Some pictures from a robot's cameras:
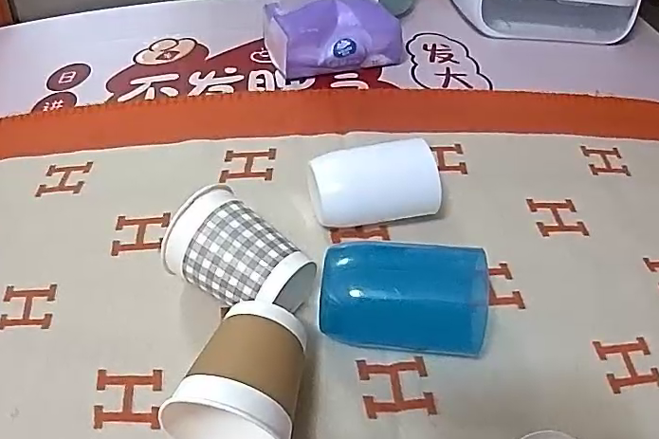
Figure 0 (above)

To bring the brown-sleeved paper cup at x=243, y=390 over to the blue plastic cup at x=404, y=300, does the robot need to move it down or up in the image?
up
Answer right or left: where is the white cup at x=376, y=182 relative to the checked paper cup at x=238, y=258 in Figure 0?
right
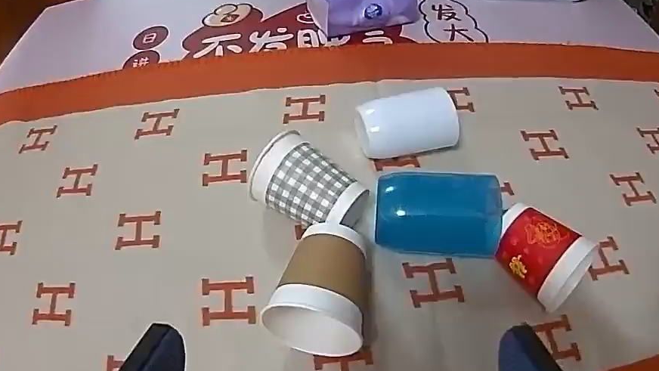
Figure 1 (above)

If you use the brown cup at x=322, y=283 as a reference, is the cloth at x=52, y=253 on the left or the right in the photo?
left
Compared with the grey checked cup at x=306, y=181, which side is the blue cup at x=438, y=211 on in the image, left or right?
right
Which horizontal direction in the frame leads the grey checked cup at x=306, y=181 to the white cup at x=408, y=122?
right
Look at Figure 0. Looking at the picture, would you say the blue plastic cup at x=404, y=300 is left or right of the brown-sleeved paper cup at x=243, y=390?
right
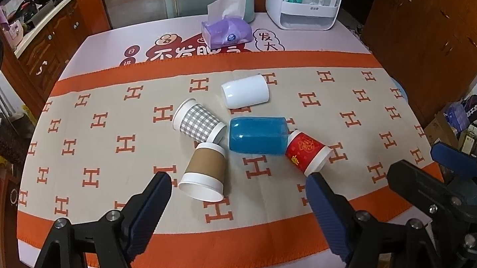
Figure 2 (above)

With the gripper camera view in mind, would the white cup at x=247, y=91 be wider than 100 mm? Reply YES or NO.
NO
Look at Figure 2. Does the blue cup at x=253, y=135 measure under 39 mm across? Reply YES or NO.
NO
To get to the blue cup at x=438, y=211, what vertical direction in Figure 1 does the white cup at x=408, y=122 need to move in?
down
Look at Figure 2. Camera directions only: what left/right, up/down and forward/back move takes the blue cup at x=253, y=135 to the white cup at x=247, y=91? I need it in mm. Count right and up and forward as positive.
-7, 85, 69
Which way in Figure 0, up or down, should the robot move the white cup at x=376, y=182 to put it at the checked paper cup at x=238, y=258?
down
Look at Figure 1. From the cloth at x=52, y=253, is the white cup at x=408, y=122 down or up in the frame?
up
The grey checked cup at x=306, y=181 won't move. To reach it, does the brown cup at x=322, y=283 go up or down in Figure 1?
up
